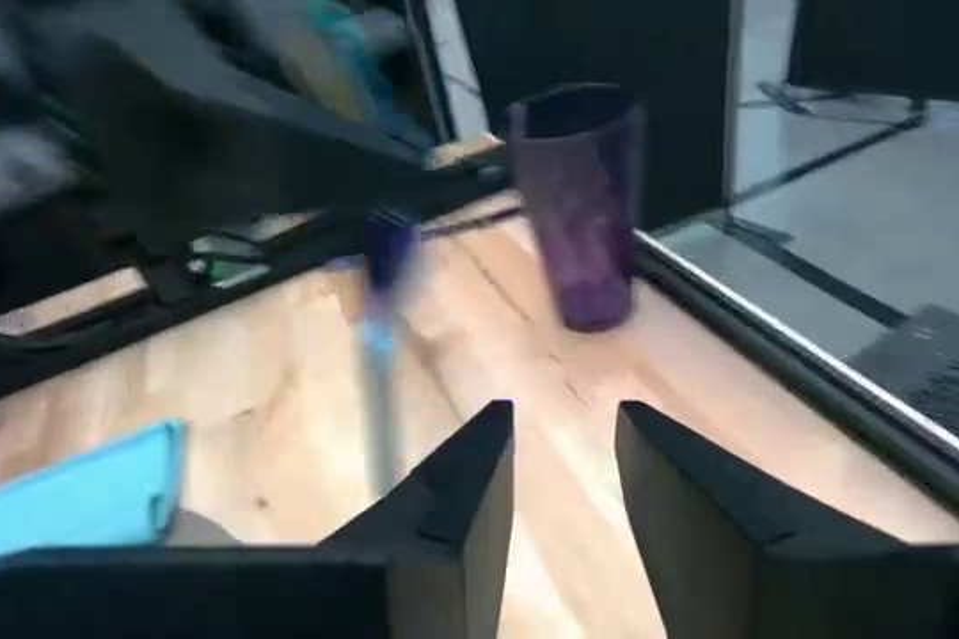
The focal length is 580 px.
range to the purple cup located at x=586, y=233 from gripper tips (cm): 27.9
